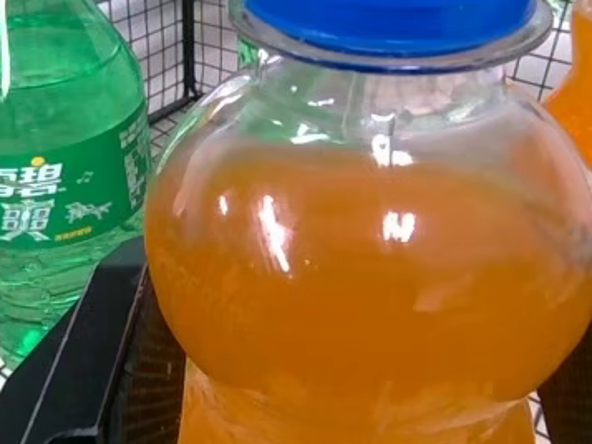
| lens-to-pixel (123, 390) distance | 64 mm. |
| pixel (320, 242) depth estimate | 64 mm. |
| pixel (261, 272) distance to camera | 64 mm. |
| depth to pixel (203, 139) | 72 mm. |
| estimated depth of pixel (171, 270) | 69 mm. |
| pixel (123, 390) to pixel (171, 270) dist | 13 mm. |
| pixel (7, 348) depth value | 215 mm. |
